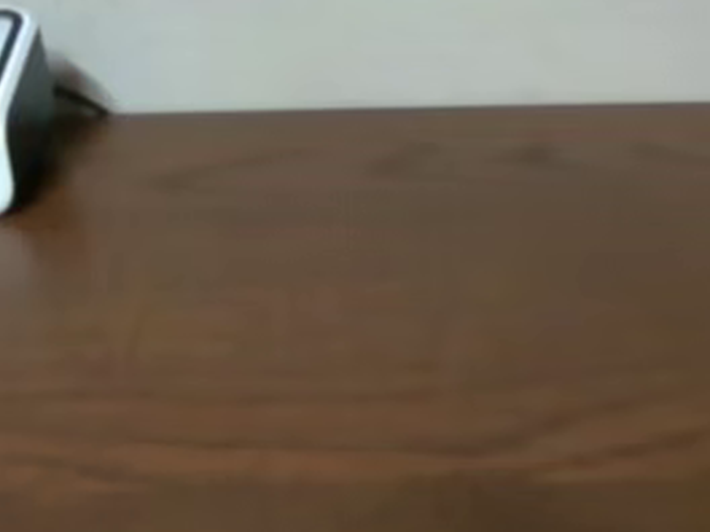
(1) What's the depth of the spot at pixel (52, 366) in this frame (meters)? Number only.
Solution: 0.385
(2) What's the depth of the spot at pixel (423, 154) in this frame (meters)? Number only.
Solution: 0.544
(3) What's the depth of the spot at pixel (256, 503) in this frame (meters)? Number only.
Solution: 0.315
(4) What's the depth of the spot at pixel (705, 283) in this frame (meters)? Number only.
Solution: 0.417
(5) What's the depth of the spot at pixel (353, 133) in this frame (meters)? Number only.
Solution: 0.576
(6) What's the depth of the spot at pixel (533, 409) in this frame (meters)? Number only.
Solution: 0.349
